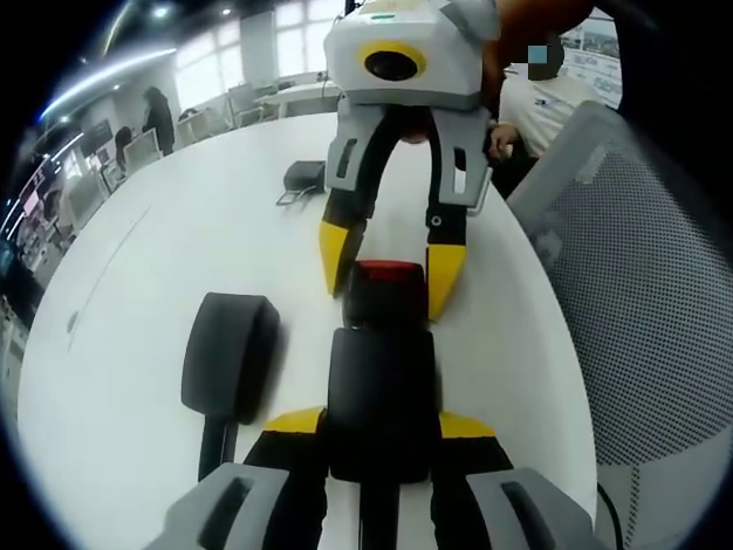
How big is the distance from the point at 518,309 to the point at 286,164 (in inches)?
14.07

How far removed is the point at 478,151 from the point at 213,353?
19.1 centimetres

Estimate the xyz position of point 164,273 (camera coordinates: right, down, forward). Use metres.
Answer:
(-0.219, -0.007, 0.203)

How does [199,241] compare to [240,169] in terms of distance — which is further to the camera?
[240,169]

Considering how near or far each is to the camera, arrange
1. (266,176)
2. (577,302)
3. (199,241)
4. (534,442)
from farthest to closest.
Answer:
(266,176)
(199,241)
(577,302)
(534,442)

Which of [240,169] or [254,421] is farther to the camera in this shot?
[240,169]

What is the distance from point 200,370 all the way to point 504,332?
0.198 metres

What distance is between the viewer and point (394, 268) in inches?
6.06

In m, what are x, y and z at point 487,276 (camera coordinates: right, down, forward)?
(0.098, 0.000, 0.185)

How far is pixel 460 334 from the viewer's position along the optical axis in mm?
153

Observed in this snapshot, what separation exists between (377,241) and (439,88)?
0.450 ft

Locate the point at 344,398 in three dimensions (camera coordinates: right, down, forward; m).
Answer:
(-0.010, 0.053, 0.098)

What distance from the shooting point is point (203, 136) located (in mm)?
2896

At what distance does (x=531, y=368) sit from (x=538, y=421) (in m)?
0.038

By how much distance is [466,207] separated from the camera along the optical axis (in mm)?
130

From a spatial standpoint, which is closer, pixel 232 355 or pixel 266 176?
pixel 232 355

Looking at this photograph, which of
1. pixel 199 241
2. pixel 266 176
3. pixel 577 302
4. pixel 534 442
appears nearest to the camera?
pixel 534 442

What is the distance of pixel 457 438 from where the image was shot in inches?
2.91

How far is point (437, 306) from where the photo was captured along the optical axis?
0.147m

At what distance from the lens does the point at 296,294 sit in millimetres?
179

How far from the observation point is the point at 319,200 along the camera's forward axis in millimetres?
262

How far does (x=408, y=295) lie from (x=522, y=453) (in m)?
0.123

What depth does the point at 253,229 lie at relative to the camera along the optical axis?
23.5cm
